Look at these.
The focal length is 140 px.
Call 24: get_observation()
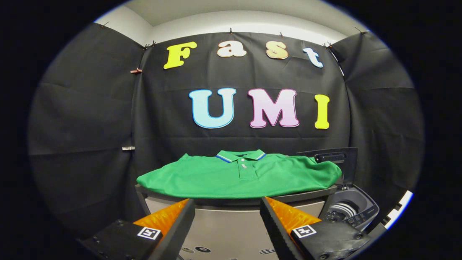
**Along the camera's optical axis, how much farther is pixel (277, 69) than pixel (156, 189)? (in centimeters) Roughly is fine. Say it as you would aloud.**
Seventy-one centimetres

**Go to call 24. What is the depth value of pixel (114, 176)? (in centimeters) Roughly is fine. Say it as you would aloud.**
Sixty-four centimetres

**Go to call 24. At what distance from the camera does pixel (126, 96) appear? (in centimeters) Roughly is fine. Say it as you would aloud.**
Seventy-seven centimetres

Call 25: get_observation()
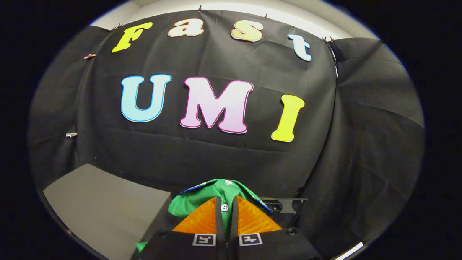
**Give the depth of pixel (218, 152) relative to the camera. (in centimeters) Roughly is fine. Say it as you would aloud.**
Seventy-two centimetres

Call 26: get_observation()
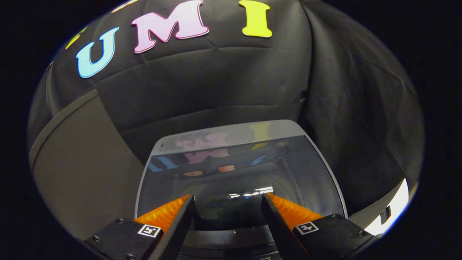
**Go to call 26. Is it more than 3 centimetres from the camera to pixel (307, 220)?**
Yes

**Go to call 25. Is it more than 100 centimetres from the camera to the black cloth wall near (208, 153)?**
No

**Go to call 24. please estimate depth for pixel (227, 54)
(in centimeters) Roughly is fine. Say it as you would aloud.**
Ninety-two centimetres

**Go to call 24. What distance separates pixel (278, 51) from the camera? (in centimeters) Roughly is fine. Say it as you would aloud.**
Ninety-three centimetres

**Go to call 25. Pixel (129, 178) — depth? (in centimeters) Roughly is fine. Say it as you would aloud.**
Sixty-seven centimetres

